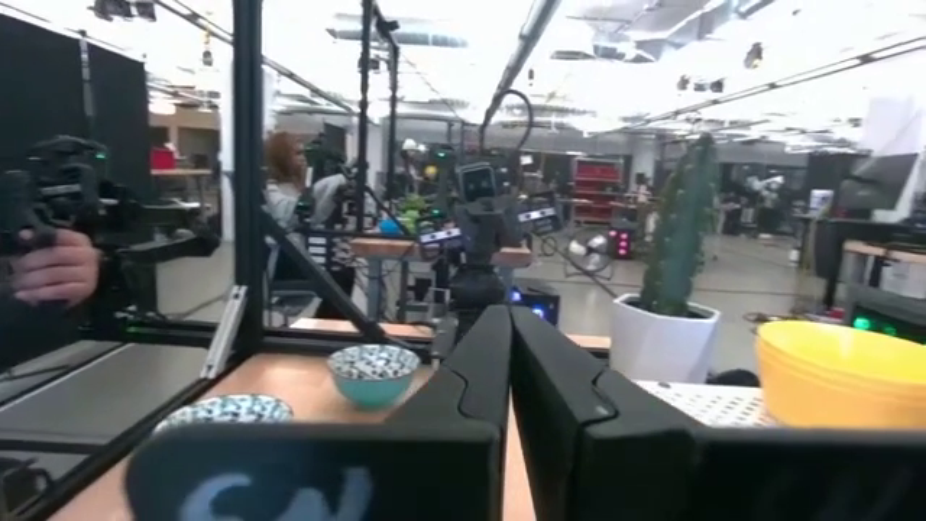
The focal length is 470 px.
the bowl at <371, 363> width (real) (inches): 4.2
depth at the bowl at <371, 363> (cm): 71.0
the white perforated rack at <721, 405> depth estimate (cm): 38.1
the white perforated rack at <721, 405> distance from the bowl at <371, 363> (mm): 480
